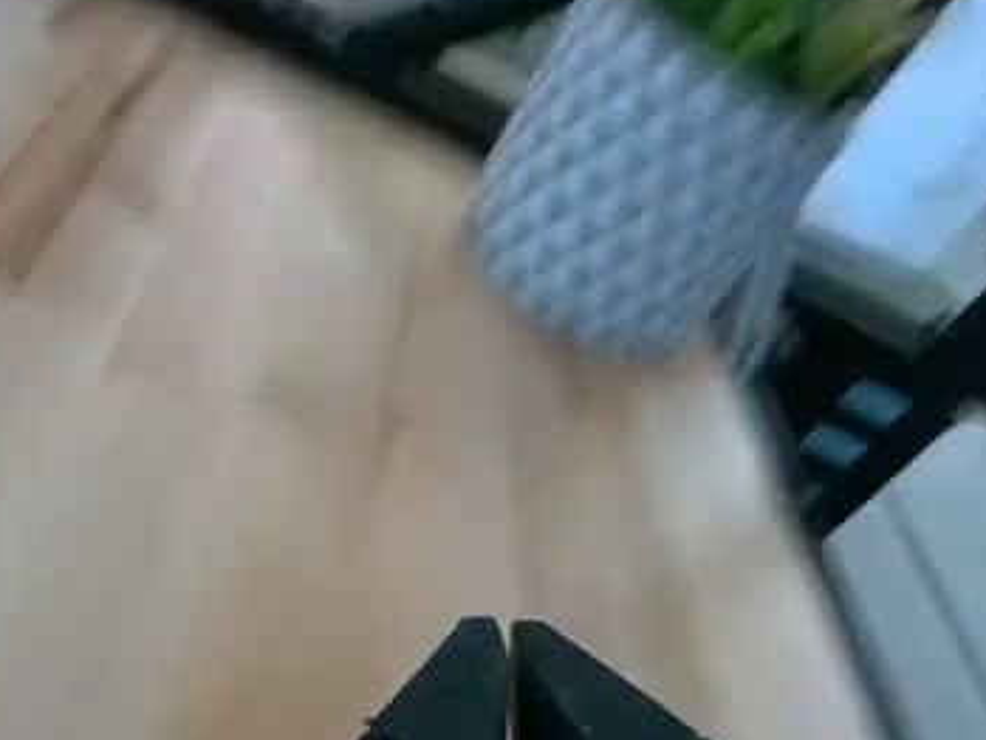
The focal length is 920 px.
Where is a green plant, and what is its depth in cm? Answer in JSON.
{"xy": [820, 35], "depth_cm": 31.8}
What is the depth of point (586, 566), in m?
0.26
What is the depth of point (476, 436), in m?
0.28
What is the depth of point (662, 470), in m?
0.32
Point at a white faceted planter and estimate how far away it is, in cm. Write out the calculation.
Pixel: (656, 162)
Edge pixels: (579, 343), (728, 67)
Span in the image = sqrt((728 - 579)^2 + (343 - 67)^2) = 314 px
Physical span ≈ 11.2 cm
Depth = focal length * physical span / span in the image = 920 * 11.2 / 314 = 32.8 cm
